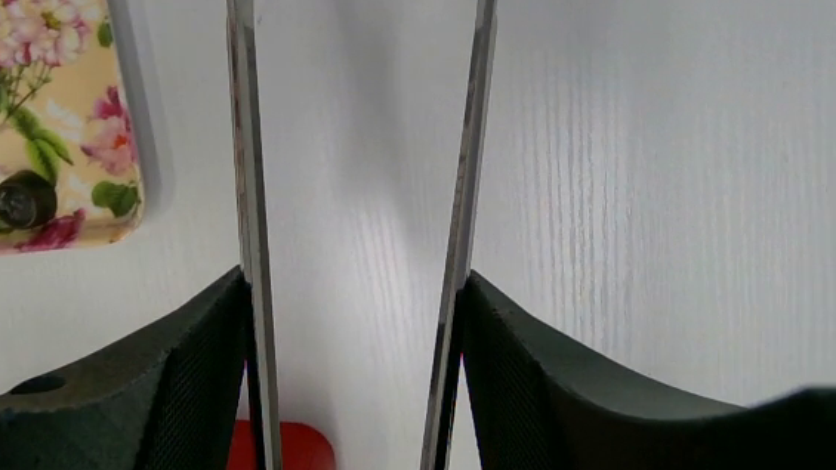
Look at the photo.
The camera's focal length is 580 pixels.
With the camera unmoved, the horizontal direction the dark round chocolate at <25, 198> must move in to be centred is right.
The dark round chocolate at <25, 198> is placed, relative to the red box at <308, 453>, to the left in this shot.
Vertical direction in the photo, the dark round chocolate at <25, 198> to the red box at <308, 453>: down.
